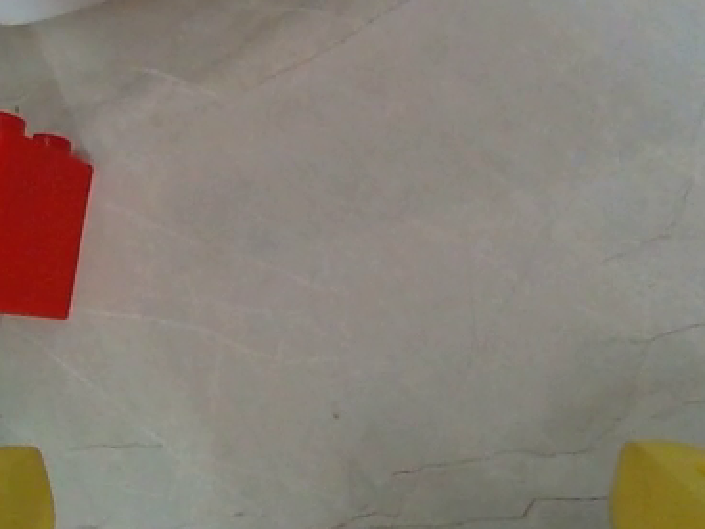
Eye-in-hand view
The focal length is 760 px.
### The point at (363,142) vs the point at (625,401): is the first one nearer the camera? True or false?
False.

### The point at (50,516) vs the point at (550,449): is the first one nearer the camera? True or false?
True.

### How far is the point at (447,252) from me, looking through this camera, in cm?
About 15.1 centimetres.

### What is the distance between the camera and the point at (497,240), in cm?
About 14.8 centimetres.

